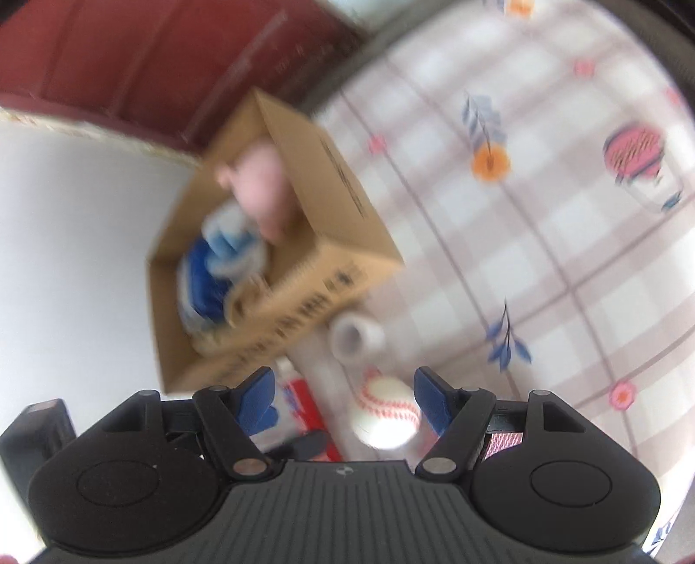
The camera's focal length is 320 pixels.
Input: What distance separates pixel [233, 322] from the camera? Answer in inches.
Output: 14 inches
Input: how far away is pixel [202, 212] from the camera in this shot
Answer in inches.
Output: 15 inches
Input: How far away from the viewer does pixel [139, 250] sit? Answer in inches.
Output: 33 inches
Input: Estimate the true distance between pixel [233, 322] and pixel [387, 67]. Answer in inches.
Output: 14 inches
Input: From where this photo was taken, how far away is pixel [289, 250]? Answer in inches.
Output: 15 inches
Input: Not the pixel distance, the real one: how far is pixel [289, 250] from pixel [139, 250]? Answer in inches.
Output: 28 inches
